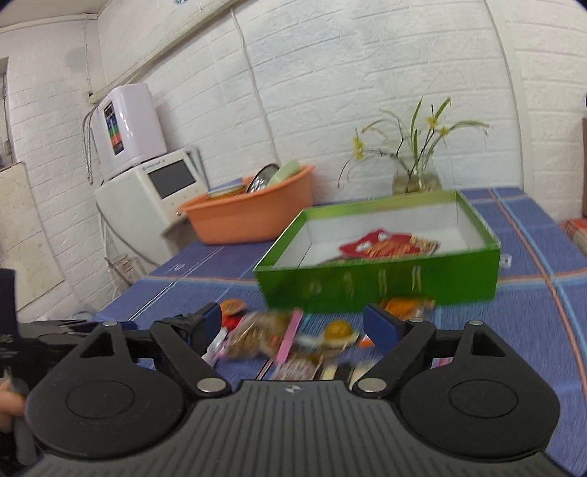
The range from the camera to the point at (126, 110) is 0.667 meters.
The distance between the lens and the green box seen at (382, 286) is 0.272 meters.
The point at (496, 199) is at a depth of 0.474 meters.
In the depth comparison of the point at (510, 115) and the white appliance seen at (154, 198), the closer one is the point at (510, 115).
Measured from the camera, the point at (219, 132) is 0.805 meters away.
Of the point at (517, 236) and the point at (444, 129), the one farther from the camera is the point at (444, 129).
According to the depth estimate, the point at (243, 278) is 0.463 meters from the camera.
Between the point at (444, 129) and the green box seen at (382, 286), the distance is 0.366 meters.
